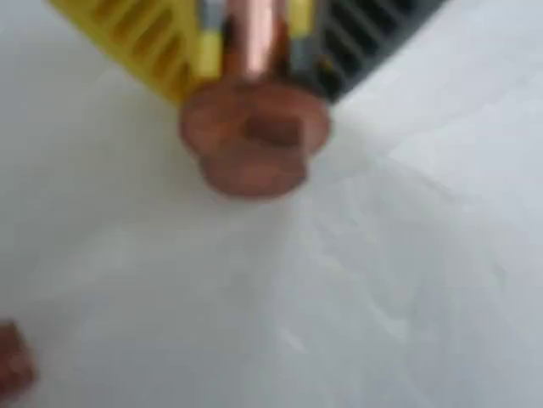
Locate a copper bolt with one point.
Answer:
(254, 144)

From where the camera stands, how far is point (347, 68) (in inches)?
3.28

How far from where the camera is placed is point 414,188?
105 mm

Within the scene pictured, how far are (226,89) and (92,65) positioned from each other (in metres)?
0.047

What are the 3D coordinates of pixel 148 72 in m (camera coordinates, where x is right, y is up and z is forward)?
(-0.025, 0.027, 0.083)

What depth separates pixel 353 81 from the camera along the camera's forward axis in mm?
84

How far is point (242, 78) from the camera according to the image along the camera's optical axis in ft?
0.251

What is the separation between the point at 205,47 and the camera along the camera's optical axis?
7.9 cm

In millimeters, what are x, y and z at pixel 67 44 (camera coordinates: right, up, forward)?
(-51, 40, 100)

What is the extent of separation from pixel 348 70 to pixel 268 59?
0.058 feet

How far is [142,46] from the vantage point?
0.082 m

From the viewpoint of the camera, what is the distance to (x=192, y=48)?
0.079 metres

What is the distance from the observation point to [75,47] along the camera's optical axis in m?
0.100
